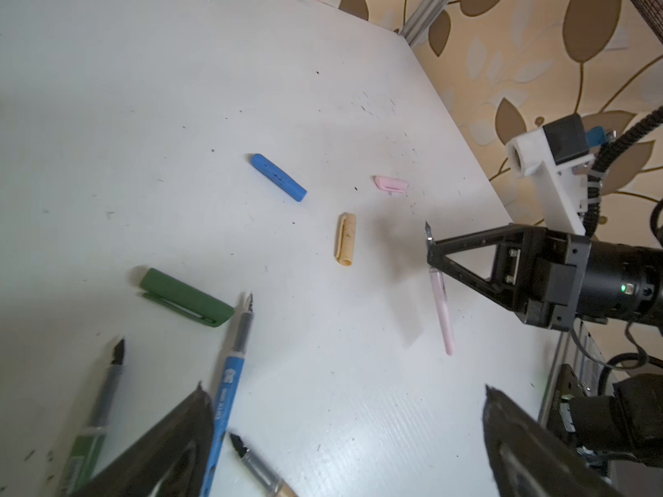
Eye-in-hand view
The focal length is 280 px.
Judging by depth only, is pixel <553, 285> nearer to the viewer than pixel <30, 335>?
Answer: No
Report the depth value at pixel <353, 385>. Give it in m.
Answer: 0.238
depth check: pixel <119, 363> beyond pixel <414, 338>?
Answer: No
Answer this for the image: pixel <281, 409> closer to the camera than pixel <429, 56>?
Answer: Yes
